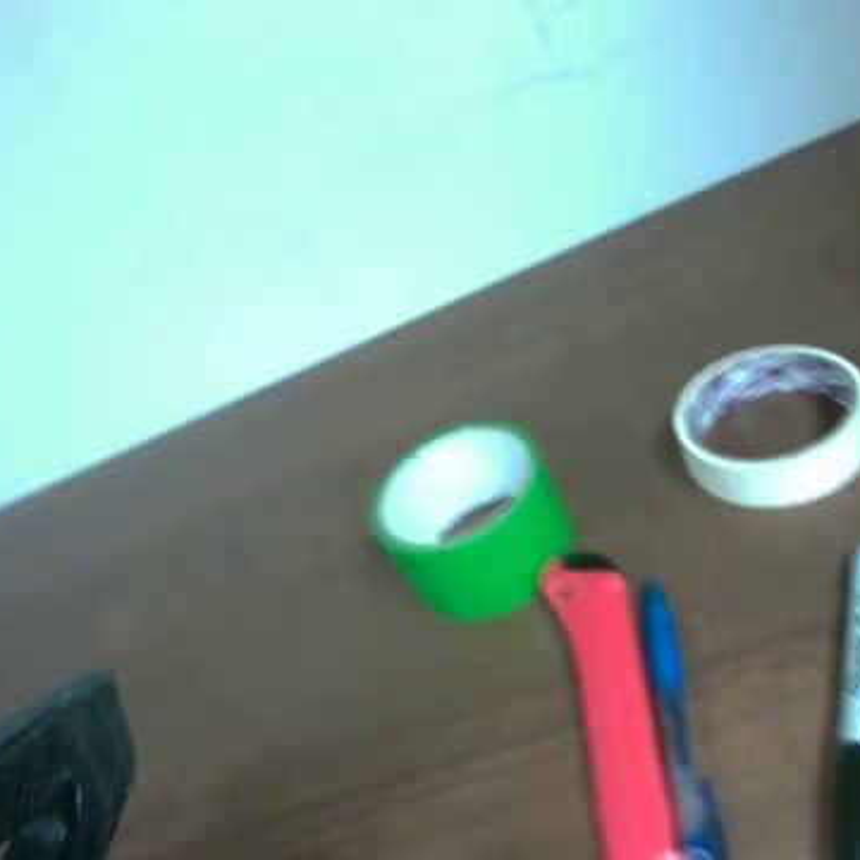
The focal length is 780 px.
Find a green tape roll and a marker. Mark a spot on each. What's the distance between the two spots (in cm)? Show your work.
Green tape roll: at (488, 488), depth: about 42.3 cm
Marker: at (858, 822), depth: about 24.1 cm
Gap in the image plane: about 15.1 cm
Depth gap = 42.3 - 24.1 = 18.2 cm
Total distance = sqrt(gap in the image plane^2 + depth gap^2) = sqrt(15.1^2 + 18.2^2) = 23.6 cm
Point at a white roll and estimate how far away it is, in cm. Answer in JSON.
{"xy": [789, 478], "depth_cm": 34.9}
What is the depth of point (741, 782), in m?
0.272
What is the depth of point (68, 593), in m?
0.532
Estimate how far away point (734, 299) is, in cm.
49.8
